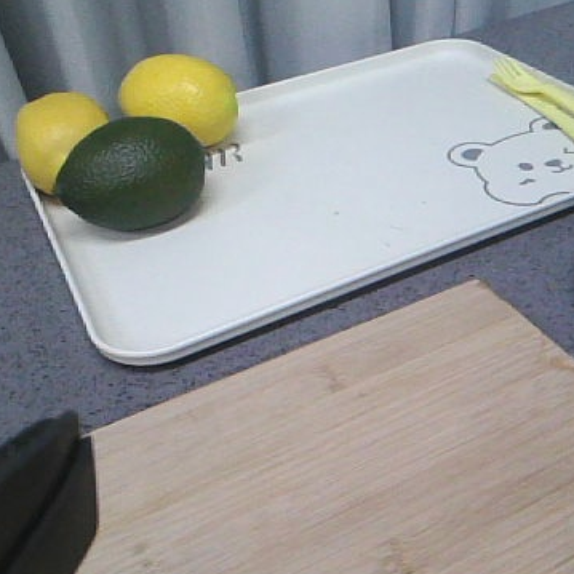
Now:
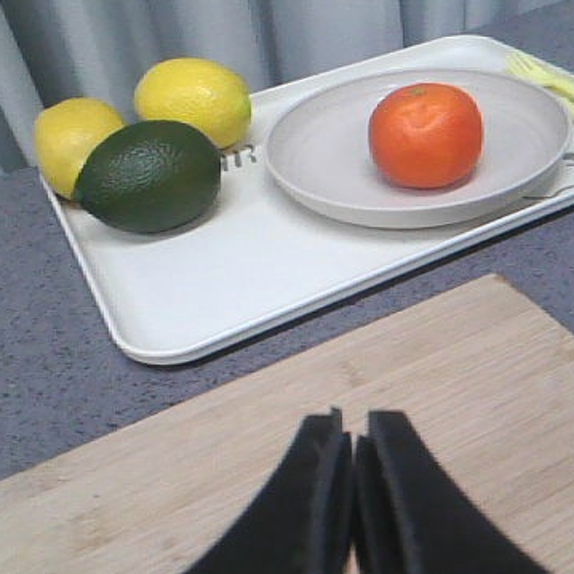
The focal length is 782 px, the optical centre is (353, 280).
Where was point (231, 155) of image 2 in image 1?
[216, 154]
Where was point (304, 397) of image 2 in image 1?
[283, 400]
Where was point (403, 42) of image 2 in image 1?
[392, 44]
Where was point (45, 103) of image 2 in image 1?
[28, 95]
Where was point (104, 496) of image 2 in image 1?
hidden
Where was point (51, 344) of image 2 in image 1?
[27, 342]
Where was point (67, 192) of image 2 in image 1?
[48, 187]
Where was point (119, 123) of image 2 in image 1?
[103, 119]
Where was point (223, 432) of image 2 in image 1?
[198, 435]
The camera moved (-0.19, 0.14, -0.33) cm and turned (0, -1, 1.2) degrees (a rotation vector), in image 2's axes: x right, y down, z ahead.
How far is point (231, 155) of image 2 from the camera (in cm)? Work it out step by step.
Match in image 1: (216, 154)
Lens distortion: small
Without the rotation = (216, 154) rotated by (0, 1, -1.2) degrees = (227, 157)
Parallax in x = 227 - 231 = -4 px, too small to triangulate
Depth ≈ 56.0 cm
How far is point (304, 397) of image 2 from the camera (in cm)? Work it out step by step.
Match in image 1: (283, 400)
Lens distortion: small
Without the rotation = (283, 400) rotated by (0, 1, -1.2) degrees = (299, 401)
Parallax in x = 299 - 304 = -5 px, too small to triangulate
Depth ≈ 34.2 cm
